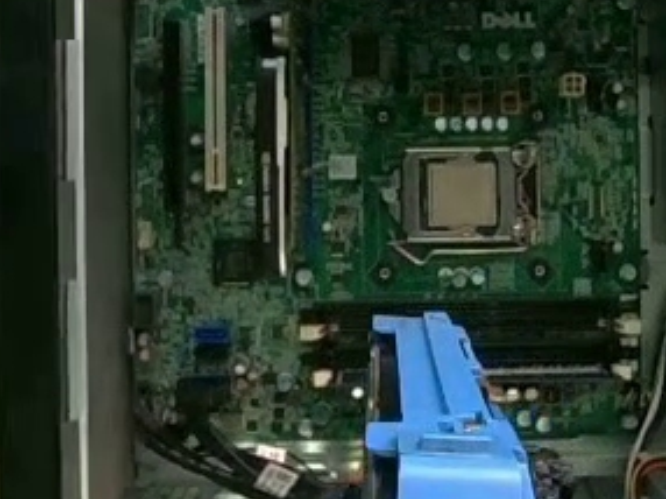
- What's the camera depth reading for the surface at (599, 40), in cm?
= 43
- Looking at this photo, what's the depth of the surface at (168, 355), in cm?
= 45
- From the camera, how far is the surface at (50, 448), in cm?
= 30
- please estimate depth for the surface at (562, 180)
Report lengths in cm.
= 44
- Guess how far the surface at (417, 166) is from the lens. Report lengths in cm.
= 44
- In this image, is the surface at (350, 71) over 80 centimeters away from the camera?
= no
